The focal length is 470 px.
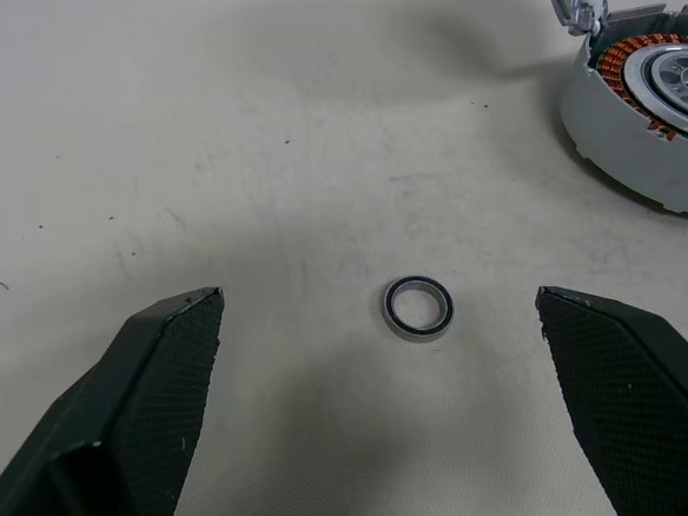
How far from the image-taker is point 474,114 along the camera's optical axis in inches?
7.45

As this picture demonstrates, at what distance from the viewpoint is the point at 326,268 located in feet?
0.482

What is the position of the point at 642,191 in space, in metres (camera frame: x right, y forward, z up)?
(0.107, 0.163, 0.024)

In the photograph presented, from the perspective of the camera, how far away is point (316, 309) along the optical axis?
138 millimetres

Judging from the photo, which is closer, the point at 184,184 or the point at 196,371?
the point at 196,371

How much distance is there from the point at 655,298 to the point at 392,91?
12.6cm

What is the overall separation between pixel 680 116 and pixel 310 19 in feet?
0.536

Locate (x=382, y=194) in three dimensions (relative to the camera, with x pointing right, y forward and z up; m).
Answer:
(0.014, 0.164, 0.022)

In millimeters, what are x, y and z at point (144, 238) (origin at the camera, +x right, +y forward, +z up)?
(-65, 149, 6)

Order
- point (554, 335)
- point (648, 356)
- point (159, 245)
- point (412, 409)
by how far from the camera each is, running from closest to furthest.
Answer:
point (648, 356)
point (554, 335)
point (412, 409)
point (159, 245)

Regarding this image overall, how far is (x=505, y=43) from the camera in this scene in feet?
0.712

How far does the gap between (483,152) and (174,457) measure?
0.495 ft

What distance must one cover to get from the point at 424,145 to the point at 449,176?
0.018 m

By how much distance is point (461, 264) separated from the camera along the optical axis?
0.148 meters

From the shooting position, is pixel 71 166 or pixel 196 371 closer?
pixel 196 371

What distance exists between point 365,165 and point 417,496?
11.2cm

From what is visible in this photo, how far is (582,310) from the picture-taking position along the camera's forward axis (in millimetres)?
85

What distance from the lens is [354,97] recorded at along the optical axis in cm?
19.3

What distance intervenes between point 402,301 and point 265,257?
0.045 meters

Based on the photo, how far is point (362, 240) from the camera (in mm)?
153

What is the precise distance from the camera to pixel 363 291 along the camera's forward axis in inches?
5.60

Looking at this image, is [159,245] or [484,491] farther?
[159,245]

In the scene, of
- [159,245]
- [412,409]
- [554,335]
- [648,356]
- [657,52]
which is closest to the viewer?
[648,356]
